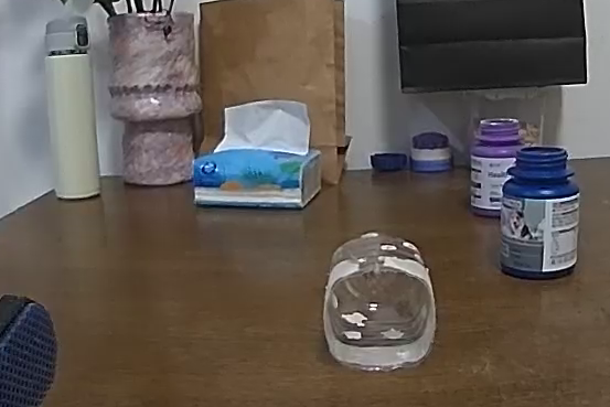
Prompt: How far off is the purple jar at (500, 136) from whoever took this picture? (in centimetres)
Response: 70.7 cm

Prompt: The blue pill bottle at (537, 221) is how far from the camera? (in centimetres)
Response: 50.3 cm

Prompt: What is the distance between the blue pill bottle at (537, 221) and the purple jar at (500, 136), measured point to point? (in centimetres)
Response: 21.2 cm

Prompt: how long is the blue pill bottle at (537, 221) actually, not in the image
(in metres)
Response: 0.104 m

